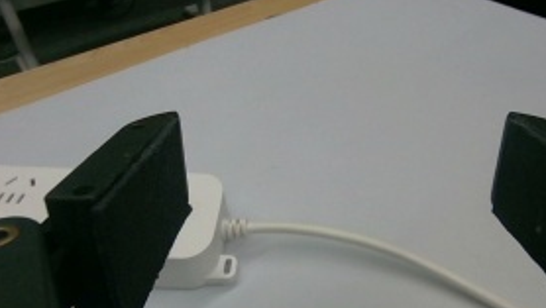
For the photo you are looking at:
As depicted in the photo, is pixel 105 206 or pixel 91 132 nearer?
pixel 105 206

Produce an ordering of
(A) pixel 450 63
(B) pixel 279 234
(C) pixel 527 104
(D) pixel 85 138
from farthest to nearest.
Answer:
(A) pixel 450 63 → (C) pixel 527 104 → (D) pixel 85 138 → (B) pixel 279 234

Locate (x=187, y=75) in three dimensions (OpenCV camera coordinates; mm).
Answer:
(-86, -80, 444)

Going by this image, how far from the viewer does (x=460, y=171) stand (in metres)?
0.327

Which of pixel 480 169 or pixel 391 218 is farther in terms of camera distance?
pixel 480 169

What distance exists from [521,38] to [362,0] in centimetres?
21.6

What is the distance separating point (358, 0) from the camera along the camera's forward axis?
0.594 m

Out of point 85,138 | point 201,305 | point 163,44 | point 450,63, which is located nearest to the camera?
point 201,305

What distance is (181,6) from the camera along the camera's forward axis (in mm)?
2250

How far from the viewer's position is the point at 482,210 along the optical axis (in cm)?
29.6

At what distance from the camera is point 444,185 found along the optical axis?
316 millimetres

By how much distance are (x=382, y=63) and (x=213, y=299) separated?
317mm

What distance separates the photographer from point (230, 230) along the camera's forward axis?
0.871 ft

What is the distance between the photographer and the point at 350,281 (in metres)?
0.257

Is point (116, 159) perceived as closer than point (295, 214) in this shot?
Yes

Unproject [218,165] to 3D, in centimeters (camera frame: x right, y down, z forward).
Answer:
(-4.2, 0.9, 34.0)

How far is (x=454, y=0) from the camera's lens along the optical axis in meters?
0.592

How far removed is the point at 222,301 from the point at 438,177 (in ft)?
0.614

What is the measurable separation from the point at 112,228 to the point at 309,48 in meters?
0.440

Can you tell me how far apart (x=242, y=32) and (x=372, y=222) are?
12.53 inches

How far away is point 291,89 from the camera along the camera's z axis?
422 mm

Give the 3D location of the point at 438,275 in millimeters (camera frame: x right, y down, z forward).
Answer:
(101, 74, 250)

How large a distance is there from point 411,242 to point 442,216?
35mm
